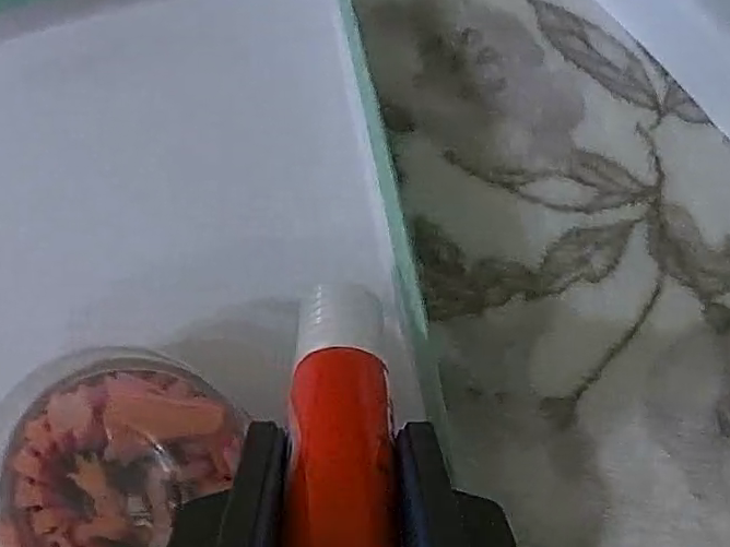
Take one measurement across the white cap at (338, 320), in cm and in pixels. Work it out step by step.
Actual span: about 1.8 cm
Endpoints: (299, 322), (383, 319)
Span in pixels = sqrt((383 - 299)^2 + (322 - 319)^2) = 84 px
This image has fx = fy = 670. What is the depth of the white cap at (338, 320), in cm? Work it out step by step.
Depth = focal length * actual span / span in pixels = 670 * 1.8 / 84 = 14.4 cm
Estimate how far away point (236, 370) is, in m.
0.168
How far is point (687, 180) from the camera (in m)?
0.183
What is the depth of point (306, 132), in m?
0.191
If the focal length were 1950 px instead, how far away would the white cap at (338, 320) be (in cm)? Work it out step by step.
Depth = focal length * actual span / span in pixels = 1950 * 1.8 / 84 = 41.8 cm
